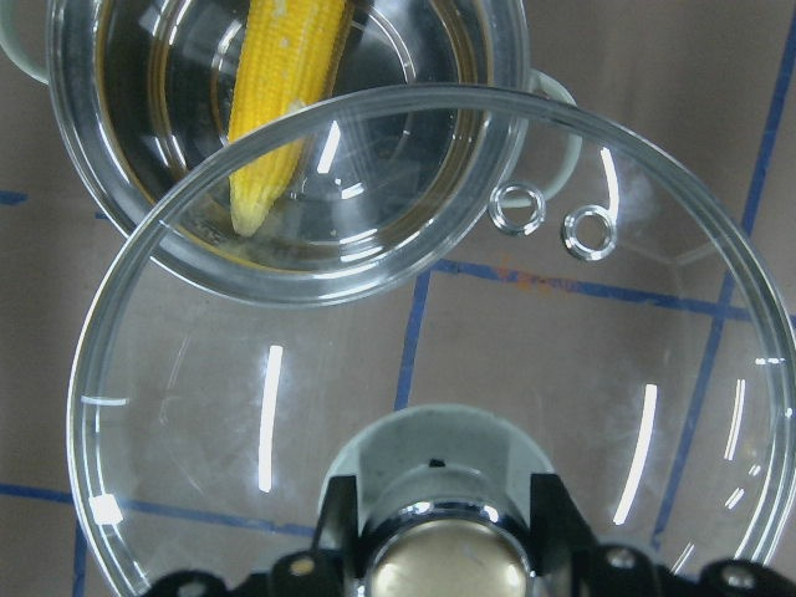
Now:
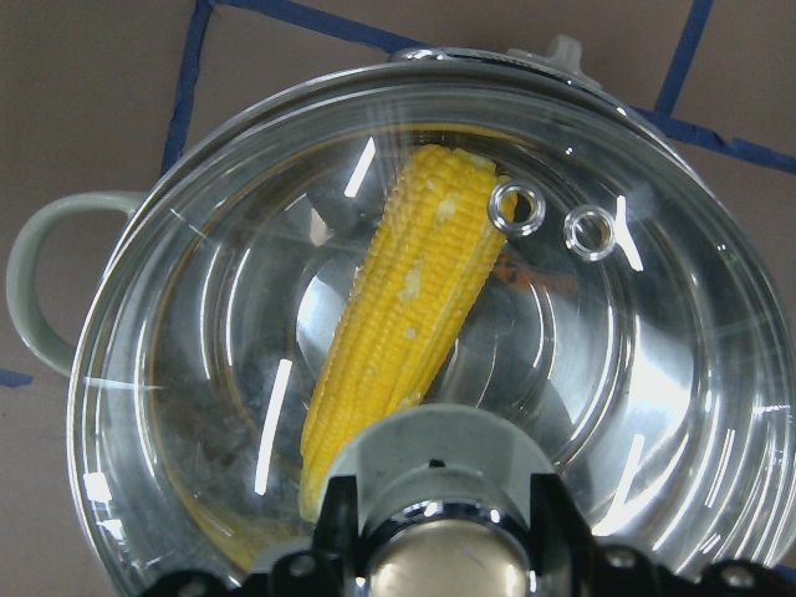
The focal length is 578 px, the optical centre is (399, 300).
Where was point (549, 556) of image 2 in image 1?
on the gripper
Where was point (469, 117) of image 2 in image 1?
out of view
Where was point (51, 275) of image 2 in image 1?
[34, 104]
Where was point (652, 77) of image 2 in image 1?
out of view
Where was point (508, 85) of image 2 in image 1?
out of view
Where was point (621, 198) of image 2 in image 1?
out of view
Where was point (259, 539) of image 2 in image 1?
[195, 219]
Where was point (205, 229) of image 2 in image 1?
out of view
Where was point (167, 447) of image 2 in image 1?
[116, 135]
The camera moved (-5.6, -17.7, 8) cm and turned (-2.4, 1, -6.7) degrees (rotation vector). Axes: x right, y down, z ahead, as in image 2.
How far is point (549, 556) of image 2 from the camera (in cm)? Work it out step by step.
Match in image 1: it moves with the camera, so can't triangulate
Depth ≈ 13.6 cm
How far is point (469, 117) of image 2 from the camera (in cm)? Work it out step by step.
Match in image 1: out of view, so can't triangulate
Depth ≈ 20.3 cm
